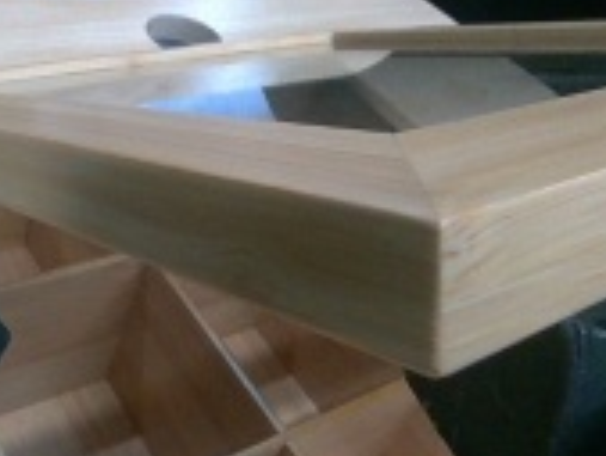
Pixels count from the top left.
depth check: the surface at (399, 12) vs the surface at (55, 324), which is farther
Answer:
The surface at (399, 12).
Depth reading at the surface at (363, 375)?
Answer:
Approximately 28.1 centimeters.
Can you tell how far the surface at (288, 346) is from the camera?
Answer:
Approximately 30.7 centimeters.
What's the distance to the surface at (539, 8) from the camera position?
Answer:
Approximately 140.1 centimeters.
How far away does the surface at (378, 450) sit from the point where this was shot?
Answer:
Approximately 27.5 centimeters.
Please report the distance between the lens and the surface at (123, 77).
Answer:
Approximately 28.2 centimeters.
